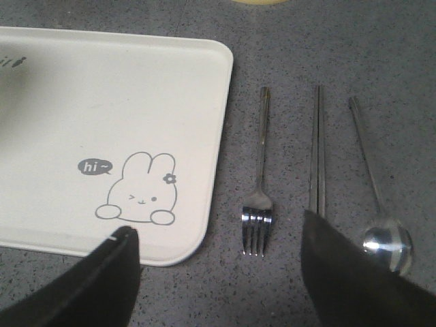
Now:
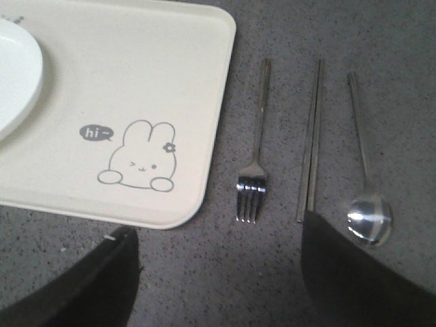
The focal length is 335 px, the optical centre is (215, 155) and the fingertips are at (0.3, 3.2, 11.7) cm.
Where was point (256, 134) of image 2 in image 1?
[258, 161]
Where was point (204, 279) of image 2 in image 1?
[210, 322]
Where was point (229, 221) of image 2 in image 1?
[236, 255]
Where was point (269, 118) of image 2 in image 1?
[271, 145]
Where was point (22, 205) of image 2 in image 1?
[17, 245]
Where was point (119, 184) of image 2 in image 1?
[118, 219]
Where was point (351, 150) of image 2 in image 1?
[359, 174]
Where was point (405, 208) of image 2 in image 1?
[424, 234]
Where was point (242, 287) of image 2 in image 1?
out of view
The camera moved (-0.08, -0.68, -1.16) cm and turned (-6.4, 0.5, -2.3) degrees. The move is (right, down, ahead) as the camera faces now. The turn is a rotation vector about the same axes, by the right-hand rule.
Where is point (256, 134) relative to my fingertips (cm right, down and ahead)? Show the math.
Match in image 1: (258, 161)
Lens distortion: small
Corrected for the turn = (258, 161) rotated by (6.4, -0.5, 2.3) degrees = (256, 125)
Shift in y = 125 - 134 = -9 px, too small to triangulate
Estimated depth: about 32.0 cm
Right of the camera = (x - centre x) * depth / focal length = (256 - 215) * 32.0 / 335 = 3.9 cm
Down from the camera = (y - centre y) * depth / focal length = (134 - 155) * 32.0 / 335 = -2.0 cm
Offset = (right, down, depth) - fingertips = (3.9, -2.0, 32.0) - (0.3, 3.2, 11.7) = (3.6, -5.2, 20.3) cm
Between the fingers? no
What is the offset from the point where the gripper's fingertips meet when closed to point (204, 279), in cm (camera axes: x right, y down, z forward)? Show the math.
Match in image 1: (210, 322)
Lens distortion: small
Corrected for the turn = (210, 322) rotated by (6.4, -0.5, 2.3) degrees = (202, 277)
Shift in x = 202 - 204 = -2 px, too small to triangulate
Estimated depth: about 25.9 cm
Right of the camera = (x - centre x) * depth / focal length = (204 - 215) * 25.9 / 335 = -0.9 cm
Down from the camera = (y - centre y) * depth / focal length = (279 - 155) * 25.9 / 335 = 9.6 cm
Offset = (right, down, depth) - fingertips = (-0.9, 9.6, 25.9) - (0.3, 3.2, 11.7) = (-1.2, 6.4, 14.2) cm
Between the fingers? no
